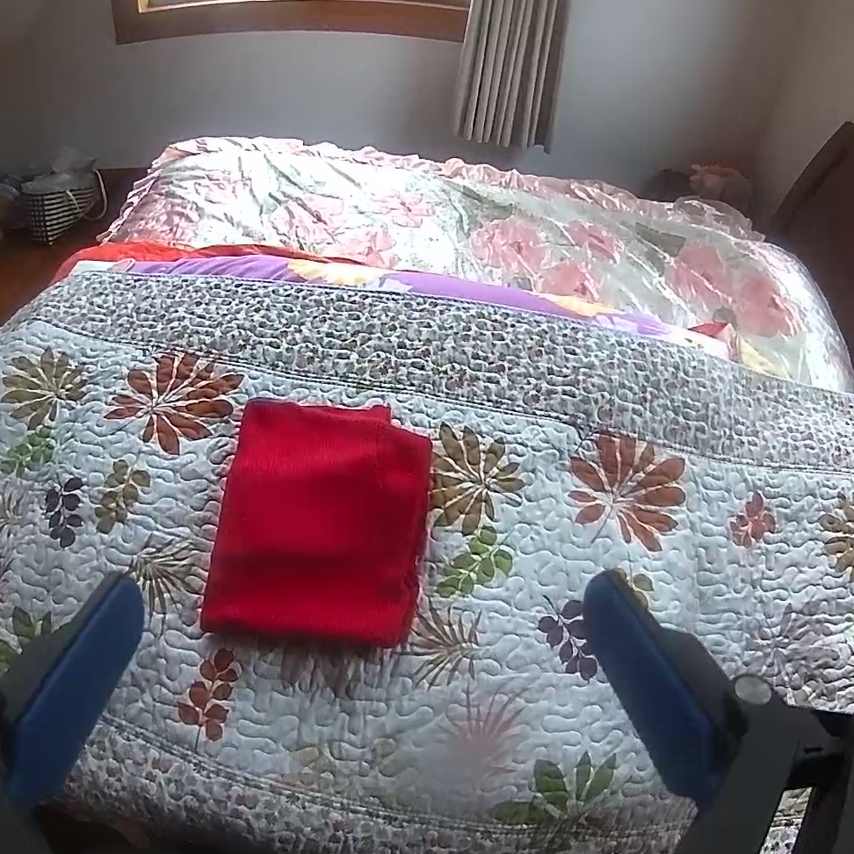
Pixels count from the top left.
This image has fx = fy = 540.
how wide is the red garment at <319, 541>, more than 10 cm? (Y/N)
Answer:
Y.
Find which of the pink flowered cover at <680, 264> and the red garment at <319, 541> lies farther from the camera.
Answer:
The pink flowered cover.
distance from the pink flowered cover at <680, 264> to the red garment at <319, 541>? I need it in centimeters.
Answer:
Approx. 118.3 cm.
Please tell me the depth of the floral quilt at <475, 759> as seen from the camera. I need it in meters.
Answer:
Approx. 0.420 m.
